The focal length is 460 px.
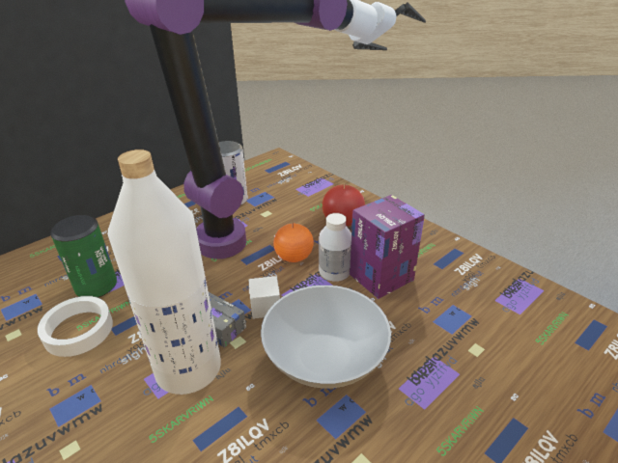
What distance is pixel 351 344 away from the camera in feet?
2.093

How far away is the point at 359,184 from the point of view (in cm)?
244.8

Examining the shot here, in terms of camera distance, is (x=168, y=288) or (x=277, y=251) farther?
(x=277, y=251)

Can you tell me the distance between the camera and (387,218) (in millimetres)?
670

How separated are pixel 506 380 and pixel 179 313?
1.377 ft

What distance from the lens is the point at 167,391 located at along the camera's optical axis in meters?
0.583

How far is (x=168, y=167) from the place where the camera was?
1185 millimetres

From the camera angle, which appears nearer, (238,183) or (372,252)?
(372,252)

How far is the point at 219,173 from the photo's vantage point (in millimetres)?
730

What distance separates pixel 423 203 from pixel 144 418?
1.934 m

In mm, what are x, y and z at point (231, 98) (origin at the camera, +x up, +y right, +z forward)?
(356, -209, 1227)

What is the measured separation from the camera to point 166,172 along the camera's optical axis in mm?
1187

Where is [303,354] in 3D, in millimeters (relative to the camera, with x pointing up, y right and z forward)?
(-168, -8, 626)

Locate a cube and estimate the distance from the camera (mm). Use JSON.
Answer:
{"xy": [263, 295], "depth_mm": 665}

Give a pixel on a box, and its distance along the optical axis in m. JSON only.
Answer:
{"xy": [385, 245], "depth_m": 0.658}

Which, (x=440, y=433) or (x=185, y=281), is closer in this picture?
(x=185, y=281)

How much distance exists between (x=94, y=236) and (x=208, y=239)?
185mm

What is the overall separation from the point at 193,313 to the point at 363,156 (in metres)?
2.307

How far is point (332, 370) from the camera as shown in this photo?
60.4 cm

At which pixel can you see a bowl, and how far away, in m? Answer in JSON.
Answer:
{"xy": [325, 336], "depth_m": 0.652}

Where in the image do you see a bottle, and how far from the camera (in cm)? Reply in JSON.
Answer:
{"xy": [335, 249], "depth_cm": 71.5}
